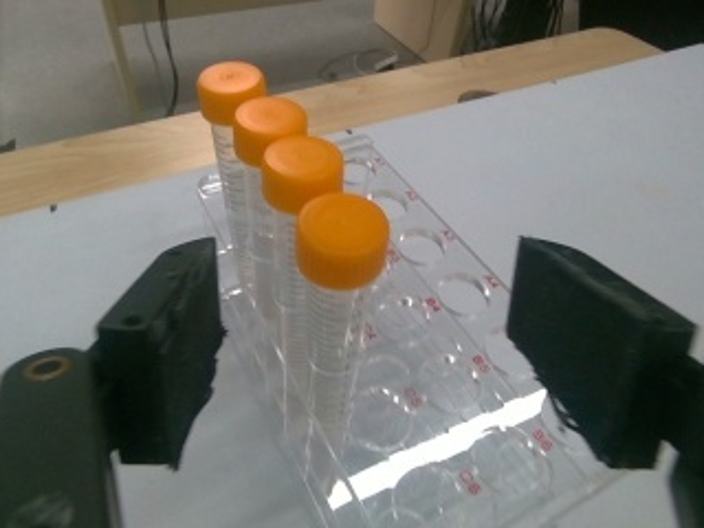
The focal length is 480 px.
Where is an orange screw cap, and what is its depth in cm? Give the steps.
Position in the image: (302, 159)
Edge pixels: (262, 176), (342, 176)
Apparent span = 342 - 262 = 80 px
True span ~ 1.9 cm
Depth = focal length * true span / apparent span = 480 * 1.9 / 80 = 11.4 cm
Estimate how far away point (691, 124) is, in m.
0.368
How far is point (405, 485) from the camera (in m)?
0.118
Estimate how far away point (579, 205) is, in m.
0.299
